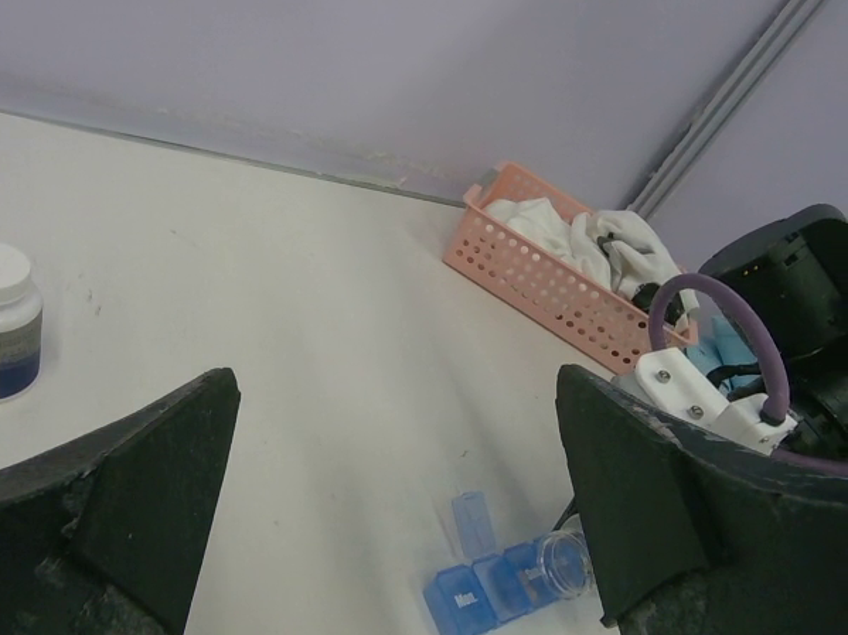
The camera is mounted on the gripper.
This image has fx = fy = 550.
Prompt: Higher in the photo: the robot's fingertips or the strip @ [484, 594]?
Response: The robot's fingertips

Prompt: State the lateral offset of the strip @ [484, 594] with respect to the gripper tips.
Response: Right by 5.1 cm

